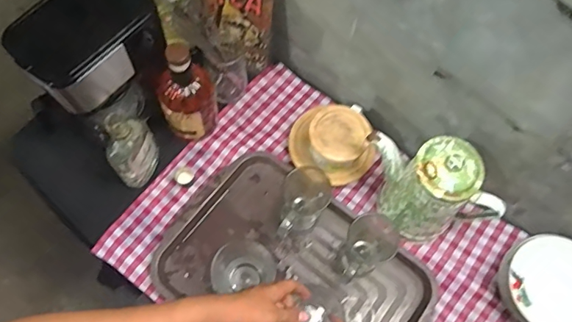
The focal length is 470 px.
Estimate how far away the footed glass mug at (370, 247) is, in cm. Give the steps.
Endpoints: (333, 266), (394, 226)
True span ≈ 11.7 cm
Span in pixels = √((394 - 333)² + (266 - 226)²) = 73 px
Distance = focal length × true span / span in pixels = 470 × 11.7 / 73 = 75.3 cm
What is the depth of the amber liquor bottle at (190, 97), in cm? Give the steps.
Endpoints: (169, 43), (201, 139)
True span ≈ 16.7 cm
Span in pixels = √((201 - 169)² + (139 - 43)²) = 101 px
Distance = focal length × true span / span in pixels = 470 × 16.7 / 101 = 77.7 cm
